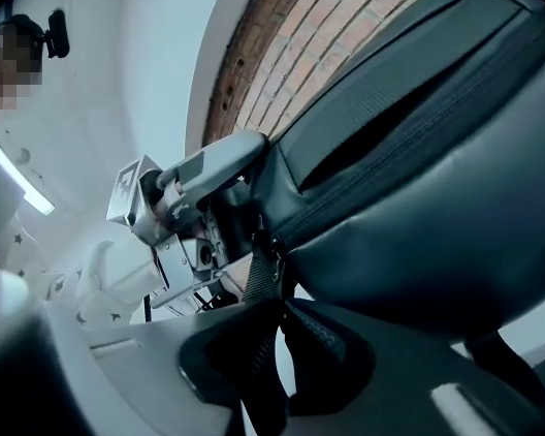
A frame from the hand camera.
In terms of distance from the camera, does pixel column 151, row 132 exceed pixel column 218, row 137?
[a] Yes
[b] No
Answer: [a] Yes
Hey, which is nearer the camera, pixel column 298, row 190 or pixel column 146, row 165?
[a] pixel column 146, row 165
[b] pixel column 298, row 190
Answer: [b] pixel column 298, row 190
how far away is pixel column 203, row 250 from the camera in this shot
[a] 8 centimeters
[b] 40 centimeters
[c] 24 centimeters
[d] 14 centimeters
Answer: [d] 14 centimeters
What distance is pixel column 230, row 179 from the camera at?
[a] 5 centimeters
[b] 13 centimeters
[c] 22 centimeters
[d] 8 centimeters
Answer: [b] 13 centimeters
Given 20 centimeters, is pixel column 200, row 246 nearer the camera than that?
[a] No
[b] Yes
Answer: [b] Yes
